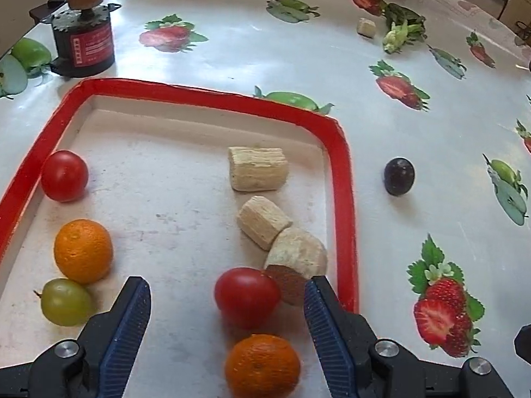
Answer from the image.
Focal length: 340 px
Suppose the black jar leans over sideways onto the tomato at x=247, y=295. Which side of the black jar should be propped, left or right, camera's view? right
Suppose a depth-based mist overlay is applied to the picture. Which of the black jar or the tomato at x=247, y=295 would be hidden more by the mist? the black jar
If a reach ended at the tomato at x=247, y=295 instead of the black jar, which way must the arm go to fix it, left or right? left
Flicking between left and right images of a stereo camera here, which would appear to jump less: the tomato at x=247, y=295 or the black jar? the black jar
